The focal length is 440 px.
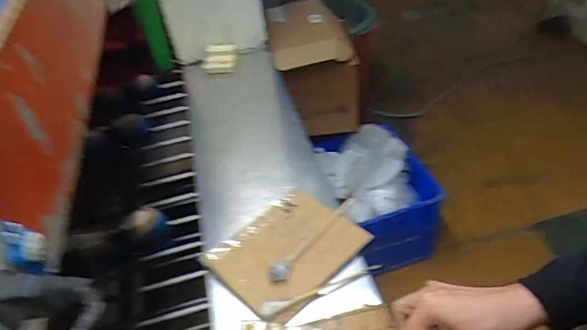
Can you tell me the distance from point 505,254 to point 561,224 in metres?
0.267

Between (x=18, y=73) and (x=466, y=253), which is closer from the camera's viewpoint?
(x=18, y=73)

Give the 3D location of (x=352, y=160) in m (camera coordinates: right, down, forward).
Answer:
(0.207, -0.015, 1.536)

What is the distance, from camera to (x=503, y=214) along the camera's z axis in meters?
1.855

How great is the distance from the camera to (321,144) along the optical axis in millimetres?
1602

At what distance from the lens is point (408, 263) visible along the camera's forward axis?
159.5cm

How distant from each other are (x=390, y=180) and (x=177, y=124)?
723 mm

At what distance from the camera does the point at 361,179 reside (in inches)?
56.22

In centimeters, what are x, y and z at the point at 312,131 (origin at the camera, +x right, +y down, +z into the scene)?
(6.8, -11.7, 155.1)

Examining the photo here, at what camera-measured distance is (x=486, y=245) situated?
1629mm

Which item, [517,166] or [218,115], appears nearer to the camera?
[218,115]

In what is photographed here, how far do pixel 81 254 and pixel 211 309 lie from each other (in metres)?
0.250

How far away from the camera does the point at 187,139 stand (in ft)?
3.343

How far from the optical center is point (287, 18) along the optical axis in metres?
1.450

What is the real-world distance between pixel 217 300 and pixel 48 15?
0.464m

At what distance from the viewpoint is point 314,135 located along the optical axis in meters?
1.567

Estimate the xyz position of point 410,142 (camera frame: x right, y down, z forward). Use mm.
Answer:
(557, -107, 2089)

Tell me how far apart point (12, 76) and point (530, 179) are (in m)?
2.056

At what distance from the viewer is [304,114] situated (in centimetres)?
148.2

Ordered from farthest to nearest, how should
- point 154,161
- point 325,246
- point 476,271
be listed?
1. point 476,271
2. point 154,161
3. point 325,246

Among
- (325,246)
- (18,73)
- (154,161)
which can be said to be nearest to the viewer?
(18,73)

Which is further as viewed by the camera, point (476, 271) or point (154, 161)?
point (476, 271)

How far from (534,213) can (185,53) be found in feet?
5.181
